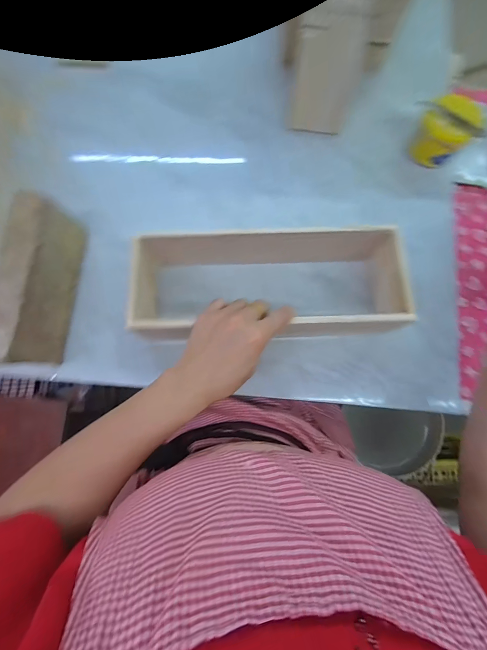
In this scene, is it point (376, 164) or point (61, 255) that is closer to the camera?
point (61, 255)

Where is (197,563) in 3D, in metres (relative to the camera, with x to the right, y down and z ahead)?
(-0.025, 0.130, 0.161)

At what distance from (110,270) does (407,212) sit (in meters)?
0.469

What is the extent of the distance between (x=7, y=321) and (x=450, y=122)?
0.643 metres

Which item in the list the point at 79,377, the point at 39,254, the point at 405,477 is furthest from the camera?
the point at 405,477

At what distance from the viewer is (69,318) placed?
0.433m

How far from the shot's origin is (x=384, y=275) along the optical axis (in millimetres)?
387

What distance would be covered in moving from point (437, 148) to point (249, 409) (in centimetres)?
48.1

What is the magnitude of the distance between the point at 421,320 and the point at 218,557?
42.6 centimetres

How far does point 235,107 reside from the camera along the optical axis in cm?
51.2

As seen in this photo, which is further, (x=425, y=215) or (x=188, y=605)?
(x=425, y=215)

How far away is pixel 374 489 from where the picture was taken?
0.230 meters

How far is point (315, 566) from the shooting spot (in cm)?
16.4

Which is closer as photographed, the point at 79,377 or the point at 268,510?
the point at 268,510

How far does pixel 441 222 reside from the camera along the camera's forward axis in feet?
1.513

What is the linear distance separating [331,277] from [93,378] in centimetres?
38.6

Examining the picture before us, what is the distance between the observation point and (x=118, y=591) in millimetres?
156

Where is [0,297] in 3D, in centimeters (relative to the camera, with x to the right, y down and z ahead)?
(-28.7, -3.3, 34.9)

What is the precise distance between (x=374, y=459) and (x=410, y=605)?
31.50 inches

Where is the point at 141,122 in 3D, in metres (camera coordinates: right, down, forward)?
(-0.179, -0.355, 0.518)

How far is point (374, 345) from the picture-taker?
0.443 metres

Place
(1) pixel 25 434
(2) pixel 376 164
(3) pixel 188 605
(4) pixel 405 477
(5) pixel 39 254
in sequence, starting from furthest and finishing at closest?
(4) pixel 405 477
(1) pixel 25 434
(2) pixel 376 164
(5) pixel 39 254
(3) pixel 188 605

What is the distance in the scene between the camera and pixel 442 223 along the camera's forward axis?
18.18 inches
